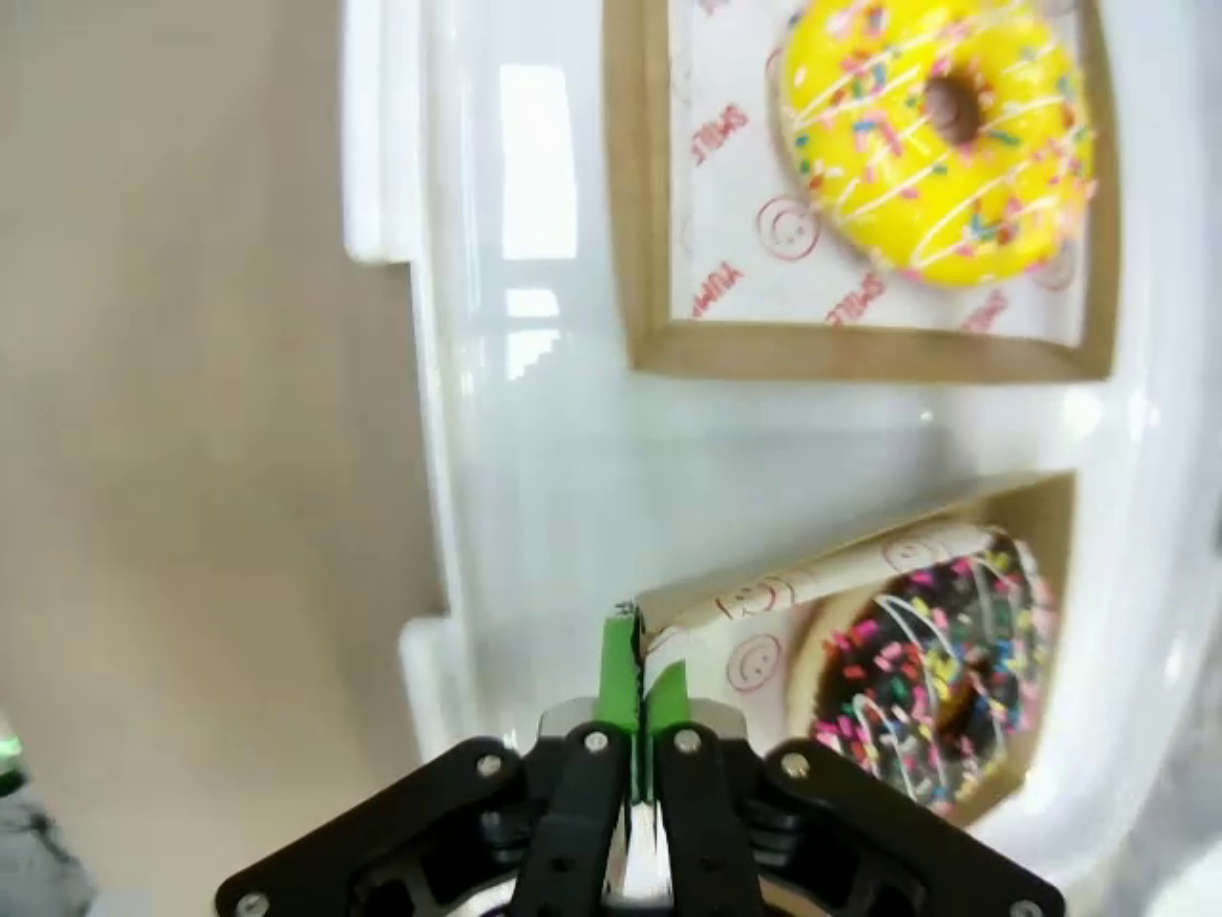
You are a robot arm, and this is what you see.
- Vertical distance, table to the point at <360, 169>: 2.7 centimetres.
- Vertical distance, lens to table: 19.2 centimetres.
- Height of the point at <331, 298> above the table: 0.0 centimetres.
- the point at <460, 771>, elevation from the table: 11.4 centimetres.
